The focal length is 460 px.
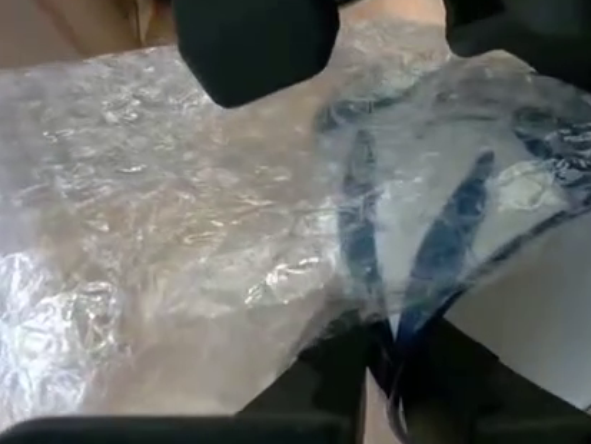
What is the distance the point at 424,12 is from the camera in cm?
28.5

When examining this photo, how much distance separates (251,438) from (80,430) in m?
0.013

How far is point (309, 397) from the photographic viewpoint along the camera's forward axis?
0.061 meters

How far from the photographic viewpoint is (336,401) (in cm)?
5.9

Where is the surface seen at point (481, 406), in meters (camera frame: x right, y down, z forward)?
(0.024, 0.024, 0.057)

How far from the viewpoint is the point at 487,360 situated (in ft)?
0.230

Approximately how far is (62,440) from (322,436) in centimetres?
2.0

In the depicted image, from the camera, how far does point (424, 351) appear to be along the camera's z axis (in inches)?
3.03

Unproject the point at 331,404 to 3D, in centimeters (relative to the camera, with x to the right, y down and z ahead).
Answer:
(0.5, 2.4, 5.9)

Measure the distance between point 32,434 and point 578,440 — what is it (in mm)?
43

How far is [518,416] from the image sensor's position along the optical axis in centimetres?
5.4

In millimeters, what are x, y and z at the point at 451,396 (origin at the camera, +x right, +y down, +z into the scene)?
(22, 25, 63)

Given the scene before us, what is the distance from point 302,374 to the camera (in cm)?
6.8

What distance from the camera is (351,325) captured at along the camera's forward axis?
0.087 meters

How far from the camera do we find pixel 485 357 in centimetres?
7.1
